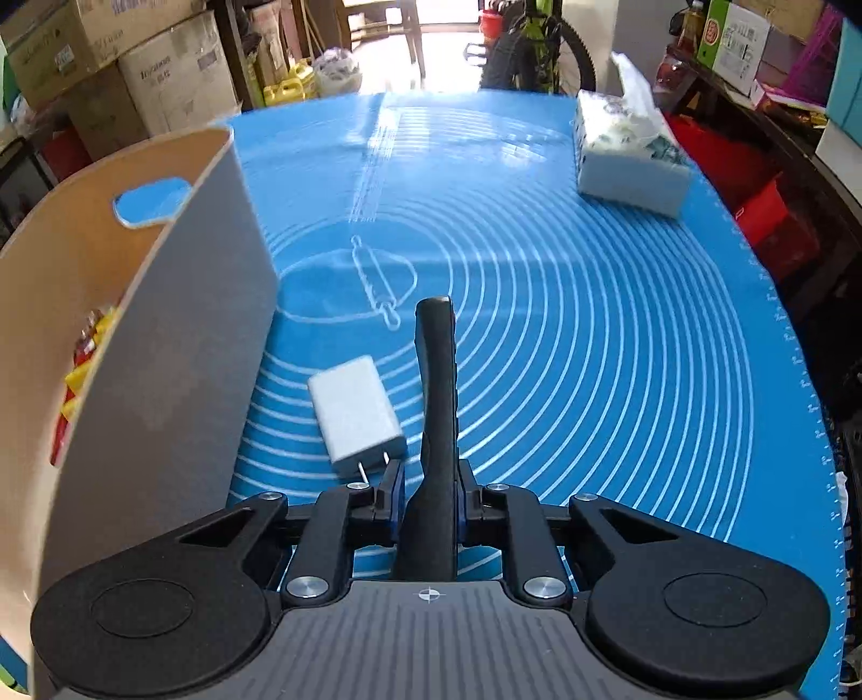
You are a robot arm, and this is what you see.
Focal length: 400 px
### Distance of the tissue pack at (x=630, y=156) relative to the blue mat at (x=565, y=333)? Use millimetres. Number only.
157

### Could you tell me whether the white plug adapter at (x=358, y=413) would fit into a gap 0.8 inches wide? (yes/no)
no

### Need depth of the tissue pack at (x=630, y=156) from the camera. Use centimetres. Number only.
24.0

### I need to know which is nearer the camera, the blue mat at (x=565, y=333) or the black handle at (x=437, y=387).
black handle

